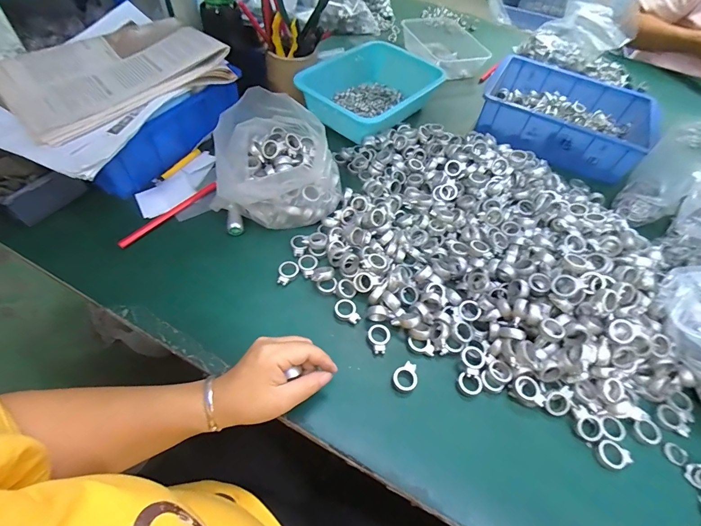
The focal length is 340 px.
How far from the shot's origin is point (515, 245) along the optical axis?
1.496 ft

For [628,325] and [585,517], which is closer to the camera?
[585,517]

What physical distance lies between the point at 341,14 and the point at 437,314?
0.804 metres

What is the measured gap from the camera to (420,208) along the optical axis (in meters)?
0.510

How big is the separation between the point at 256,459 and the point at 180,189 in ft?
1.294

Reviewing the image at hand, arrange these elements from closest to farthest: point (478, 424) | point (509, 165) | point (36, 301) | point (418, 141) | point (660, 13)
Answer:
1. point (478, 424)
2. point (509, 165)
3. point (418, 141)
4. point (660, 13)
5. point (36, 301)

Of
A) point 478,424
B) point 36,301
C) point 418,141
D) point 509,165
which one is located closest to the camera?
point 478,424

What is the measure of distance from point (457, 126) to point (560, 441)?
28.77 inches

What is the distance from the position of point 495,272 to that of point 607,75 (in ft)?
2.461

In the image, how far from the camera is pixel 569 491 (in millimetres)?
332

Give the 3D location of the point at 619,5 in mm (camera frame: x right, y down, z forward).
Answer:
(582, -555, 735)

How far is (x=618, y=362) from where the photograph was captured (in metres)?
0.377

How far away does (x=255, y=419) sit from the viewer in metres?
0.319

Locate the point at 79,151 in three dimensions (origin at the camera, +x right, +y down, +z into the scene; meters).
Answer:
(-0.351, -0.144, 0.441)

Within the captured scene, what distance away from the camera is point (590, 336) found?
38.9 centimetres

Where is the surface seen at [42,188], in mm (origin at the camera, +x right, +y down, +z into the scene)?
(-414, -101, 458)

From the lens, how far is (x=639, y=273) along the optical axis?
1.286 feet

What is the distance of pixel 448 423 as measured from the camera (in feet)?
1.179

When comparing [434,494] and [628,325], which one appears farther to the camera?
[628,325]

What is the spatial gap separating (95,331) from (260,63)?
106.9cm

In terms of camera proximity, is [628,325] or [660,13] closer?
[628,325]

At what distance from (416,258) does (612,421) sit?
281mm

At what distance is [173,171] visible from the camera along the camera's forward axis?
0.549 metres
